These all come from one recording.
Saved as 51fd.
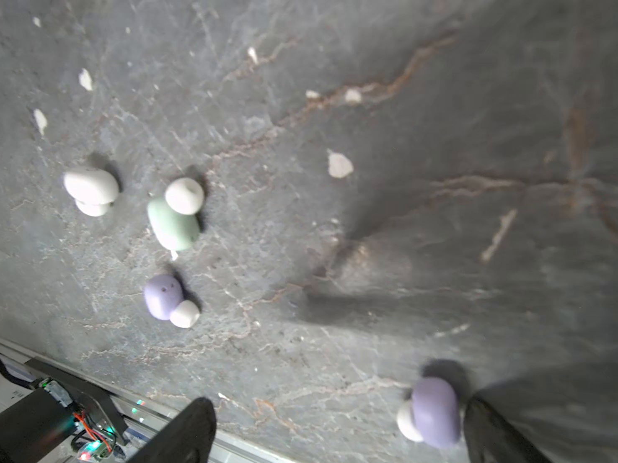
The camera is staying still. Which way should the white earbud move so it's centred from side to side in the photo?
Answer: Right
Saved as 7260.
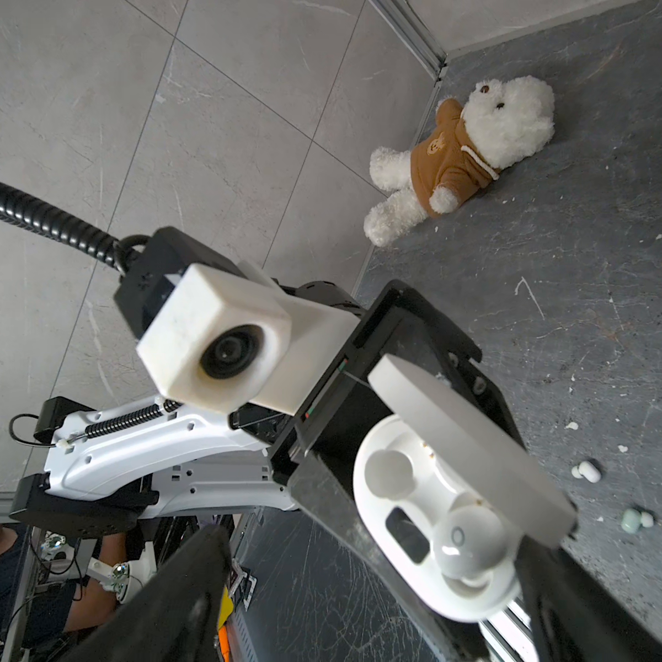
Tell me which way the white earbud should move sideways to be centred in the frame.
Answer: Left
